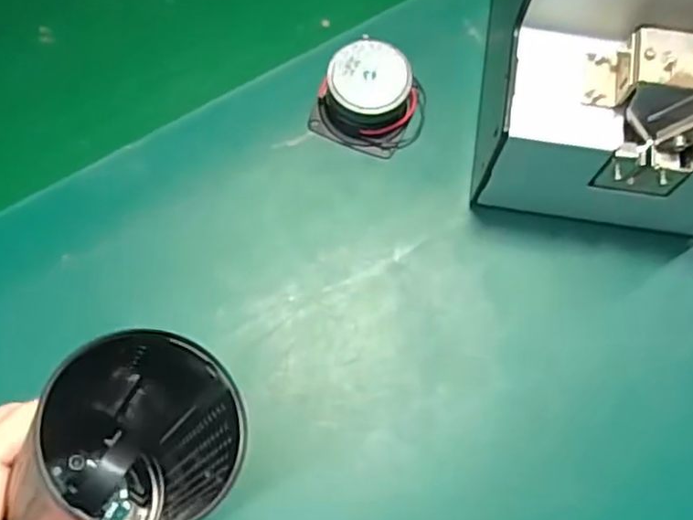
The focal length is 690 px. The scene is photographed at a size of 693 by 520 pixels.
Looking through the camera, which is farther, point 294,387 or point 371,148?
point 371,148

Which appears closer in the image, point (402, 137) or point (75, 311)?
point (75, 311)

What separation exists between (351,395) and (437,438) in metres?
0.05

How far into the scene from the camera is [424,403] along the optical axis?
1.118 ft

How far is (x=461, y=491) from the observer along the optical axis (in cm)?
33.5

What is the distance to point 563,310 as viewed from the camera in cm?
36.1

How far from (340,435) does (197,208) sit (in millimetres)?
142

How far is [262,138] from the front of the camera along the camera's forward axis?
38.6 centimetres

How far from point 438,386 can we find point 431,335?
0.083ft

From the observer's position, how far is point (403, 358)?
1.133 feet

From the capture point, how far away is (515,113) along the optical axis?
0.30m

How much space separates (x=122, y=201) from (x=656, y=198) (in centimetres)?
27.2

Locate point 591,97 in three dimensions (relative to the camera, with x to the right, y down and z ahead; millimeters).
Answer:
(107, -71, 303)

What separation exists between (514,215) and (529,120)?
0.08 meters

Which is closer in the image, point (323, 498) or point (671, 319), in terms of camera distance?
point (323, 498)

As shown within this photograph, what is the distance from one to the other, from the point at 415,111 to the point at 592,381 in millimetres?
176

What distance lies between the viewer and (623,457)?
347 mm

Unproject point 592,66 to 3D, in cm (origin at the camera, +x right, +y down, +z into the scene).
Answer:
(11.0, -8.6, 31.0)

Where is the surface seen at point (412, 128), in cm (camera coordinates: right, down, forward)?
(3.8, -7.5, 39.2)

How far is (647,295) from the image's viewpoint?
0.36 metres

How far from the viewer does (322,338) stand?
350 millimetres
